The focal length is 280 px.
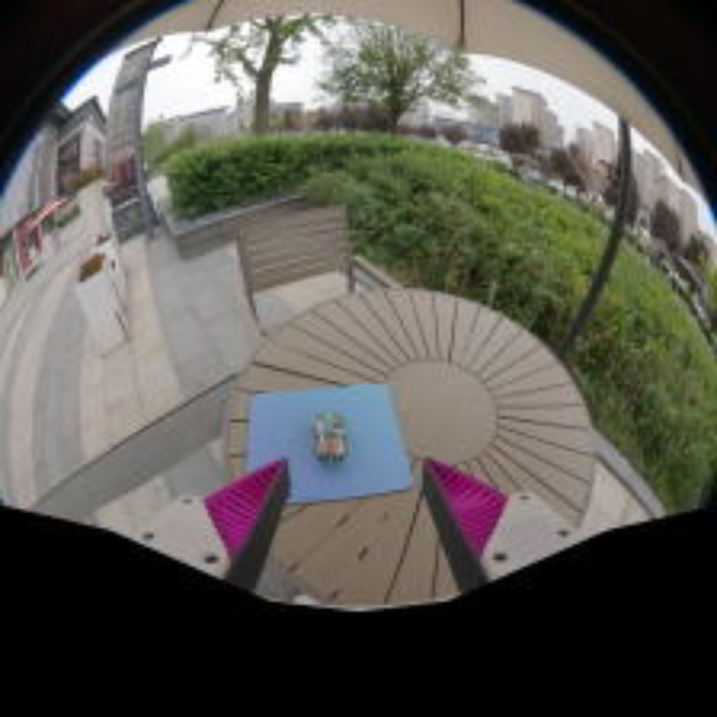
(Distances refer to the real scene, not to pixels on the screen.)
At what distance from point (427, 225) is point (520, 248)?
0.794m

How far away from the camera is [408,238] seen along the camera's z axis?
2191 mm

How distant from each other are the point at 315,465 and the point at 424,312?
49.1cm

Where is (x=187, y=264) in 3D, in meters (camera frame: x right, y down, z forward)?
(-1.788, -0.974, 2.400)

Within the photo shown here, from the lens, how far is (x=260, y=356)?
0.580 metres

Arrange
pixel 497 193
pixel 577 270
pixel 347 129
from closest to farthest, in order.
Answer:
pixel 577 270, pixel 497 193, pixel 347 129

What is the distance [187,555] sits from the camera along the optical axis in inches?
2.30

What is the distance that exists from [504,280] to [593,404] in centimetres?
104.7

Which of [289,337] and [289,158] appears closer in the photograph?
[289,337]

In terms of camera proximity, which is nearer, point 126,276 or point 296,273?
point 296,273

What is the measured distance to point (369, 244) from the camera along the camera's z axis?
2.404m

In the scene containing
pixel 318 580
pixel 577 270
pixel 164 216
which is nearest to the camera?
pixel 318 580

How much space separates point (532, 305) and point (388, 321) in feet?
4.375

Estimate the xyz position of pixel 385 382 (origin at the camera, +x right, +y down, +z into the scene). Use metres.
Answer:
(0.053, 0.050, 0.556)

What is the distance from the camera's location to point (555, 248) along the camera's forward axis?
4.767 feet

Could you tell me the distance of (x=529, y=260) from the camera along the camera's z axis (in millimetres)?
1492

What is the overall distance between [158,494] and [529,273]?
96.67 inches

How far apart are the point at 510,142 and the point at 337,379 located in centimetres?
584.3

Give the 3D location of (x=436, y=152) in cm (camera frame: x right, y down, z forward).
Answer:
(110.9, -292.3, 306.4)

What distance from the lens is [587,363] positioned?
136.8 cm

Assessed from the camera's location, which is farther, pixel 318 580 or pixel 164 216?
pixel 164 216

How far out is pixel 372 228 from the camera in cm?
234.4

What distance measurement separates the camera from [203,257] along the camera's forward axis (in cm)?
248.3
